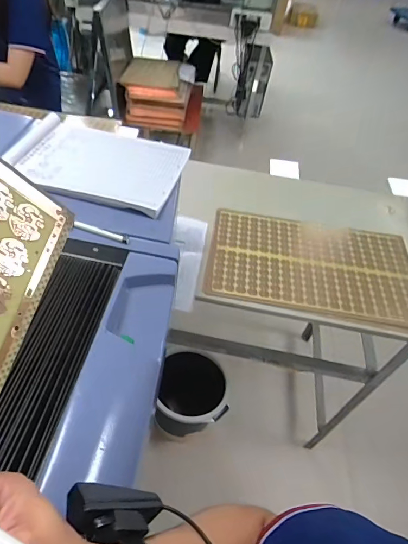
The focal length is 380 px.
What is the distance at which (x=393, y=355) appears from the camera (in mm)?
948

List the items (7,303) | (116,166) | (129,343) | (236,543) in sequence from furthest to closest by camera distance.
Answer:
(116,166)
(129,343)
(236,543)
(7,303)

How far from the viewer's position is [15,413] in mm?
367

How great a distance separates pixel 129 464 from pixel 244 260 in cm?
58.2

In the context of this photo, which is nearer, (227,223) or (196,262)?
(196,262)

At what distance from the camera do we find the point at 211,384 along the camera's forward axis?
118.8 cm

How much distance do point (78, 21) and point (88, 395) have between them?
8.388ft

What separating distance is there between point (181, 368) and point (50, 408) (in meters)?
0.892

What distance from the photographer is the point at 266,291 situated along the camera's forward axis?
0.844 m

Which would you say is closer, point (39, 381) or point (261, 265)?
point (39, 381)

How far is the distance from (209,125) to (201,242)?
212.4 cm

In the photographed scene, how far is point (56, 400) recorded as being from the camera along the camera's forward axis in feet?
1.283

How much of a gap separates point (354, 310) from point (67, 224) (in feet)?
2.389

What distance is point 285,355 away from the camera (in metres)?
0.976

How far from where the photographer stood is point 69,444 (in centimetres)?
36.9

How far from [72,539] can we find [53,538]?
0.055 feet

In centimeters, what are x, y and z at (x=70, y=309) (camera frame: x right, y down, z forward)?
(-17.6, 5.0, 47.2)

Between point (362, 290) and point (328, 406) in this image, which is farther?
point (328, 406)

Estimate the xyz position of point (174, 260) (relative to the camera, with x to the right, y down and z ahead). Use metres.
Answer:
(-0.047, -0.015, 0.568)

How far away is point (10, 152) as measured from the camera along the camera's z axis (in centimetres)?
66.2

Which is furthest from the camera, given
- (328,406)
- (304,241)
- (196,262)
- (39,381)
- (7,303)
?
(328,406)

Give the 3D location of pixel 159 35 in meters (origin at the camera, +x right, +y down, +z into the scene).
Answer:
(-0.280, -1.404, 2.380)

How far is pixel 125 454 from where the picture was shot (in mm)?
401
